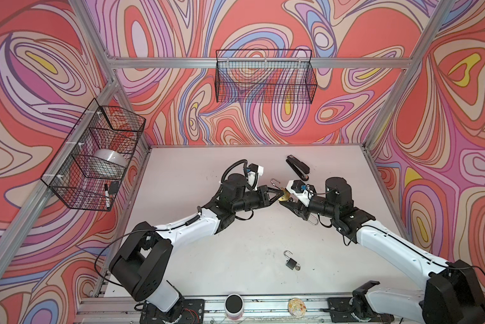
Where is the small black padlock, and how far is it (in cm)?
(291, 263), 83.9 cm
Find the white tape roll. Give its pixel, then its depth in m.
(109, 163), 0.707 m
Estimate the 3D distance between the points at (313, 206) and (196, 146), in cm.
78.3
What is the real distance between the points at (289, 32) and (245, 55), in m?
0.19
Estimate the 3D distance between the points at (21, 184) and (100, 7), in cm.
62.5
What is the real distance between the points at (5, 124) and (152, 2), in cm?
58.1
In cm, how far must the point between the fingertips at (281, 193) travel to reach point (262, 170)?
10.4
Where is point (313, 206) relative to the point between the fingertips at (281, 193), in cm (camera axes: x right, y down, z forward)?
8.6, 3.0, -8.9
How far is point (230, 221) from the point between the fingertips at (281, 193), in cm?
22.4
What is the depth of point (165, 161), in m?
1.33
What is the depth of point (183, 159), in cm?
129.5
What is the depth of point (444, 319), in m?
0.41
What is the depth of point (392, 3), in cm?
80.2
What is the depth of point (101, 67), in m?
0.91
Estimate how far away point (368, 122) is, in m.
1.19
